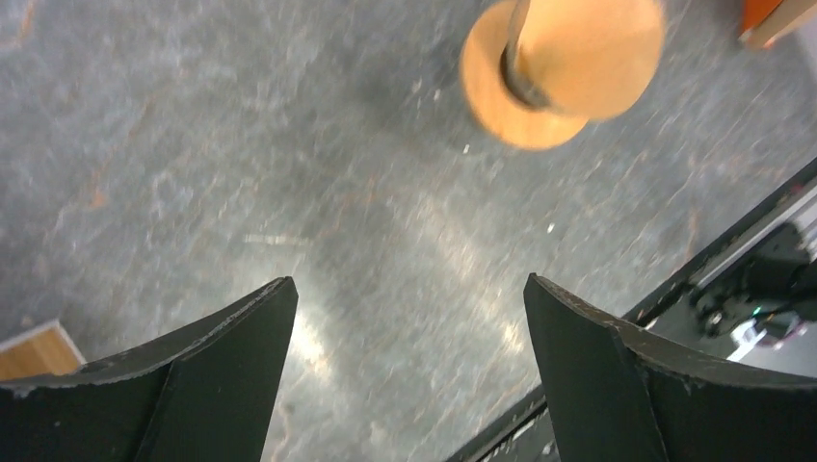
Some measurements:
[request] Determine whether the gripper is lined up with the collar at (491, 96) to a tolerance of 1 inch.
[reply] No.
[request] What direction, left or right, puts the gripper in line with the filter at (589, 49)?
[reply] Right.
[request] Can you tell how far the filter at (589, 49) is from the camera? (in inches)
[reply] Approximately 10 inches.
[request] Give me the range from the camera to the collar at (491, 96). (in inches)
[reply] Approximately 13 inches.
